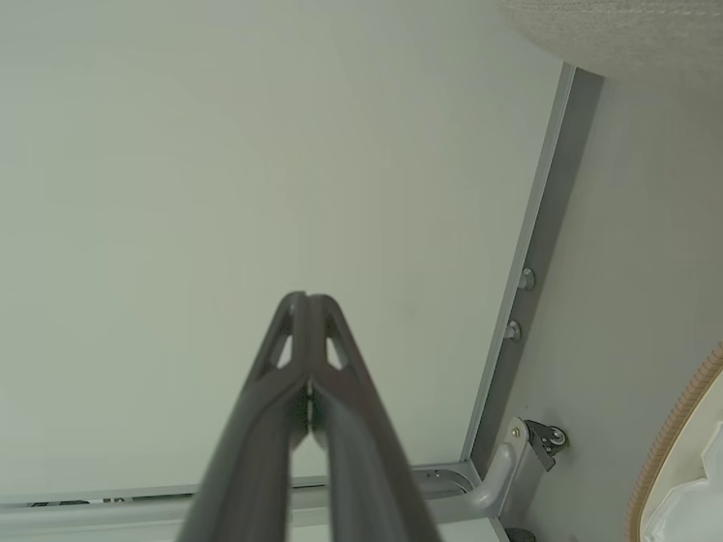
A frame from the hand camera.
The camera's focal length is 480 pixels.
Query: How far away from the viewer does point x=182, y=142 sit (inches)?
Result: 23.1
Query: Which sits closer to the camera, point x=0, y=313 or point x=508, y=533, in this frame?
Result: point x=0, y=313
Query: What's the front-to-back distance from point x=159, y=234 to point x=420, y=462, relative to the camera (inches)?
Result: 13.1
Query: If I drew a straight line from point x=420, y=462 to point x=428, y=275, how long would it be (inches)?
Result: 16.8
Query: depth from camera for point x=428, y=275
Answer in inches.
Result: 30.0
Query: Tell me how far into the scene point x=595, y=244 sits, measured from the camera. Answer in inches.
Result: 28.4
